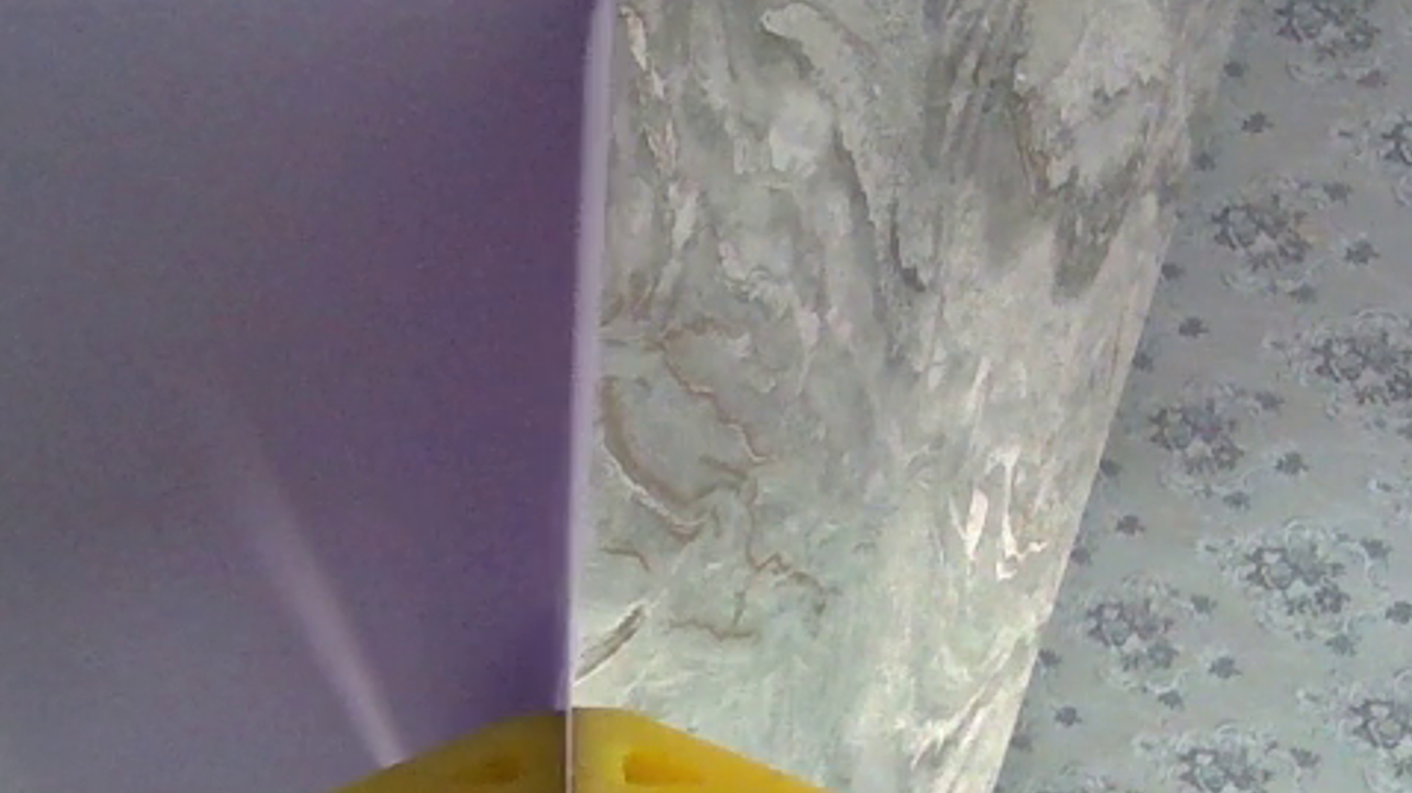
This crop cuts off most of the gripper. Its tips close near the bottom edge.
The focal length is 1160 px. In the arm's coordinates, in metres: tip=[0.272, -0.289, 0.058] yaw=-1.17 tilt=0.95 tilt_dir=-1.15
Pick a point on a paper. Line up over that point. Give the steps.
Paper: pixel (148, 402)
Spot straight below the gripper: (256, 609)
Error right in the image ~ -0.007 m
Error up in the image ~ 0.026 m
Image right, in the arm's axes = (cos(yaw), sin(yaw)) = (cos(-1.17), sin(-1.17)) = (0.390, -0.921)
Image up, in the arm's axes = (-sin(yaw), cos(yaw)) = (0.921, 0.390)
Move = error right * image right + error up * image up = -0.007 * (0.390, -0.921) + 0.026 * (0.921, 0.390) = (0.021, 0.017) m
Goal = tip + move = (0.272, -0.289) + (0.021, 0.017) = (0.293, -0.272) m
Length of the move = sqrt(0.021**2 + 0.017**2) = 0.027 m
Lined up before the move (within 0.02 m)? 0.027 >= 0.02, so no
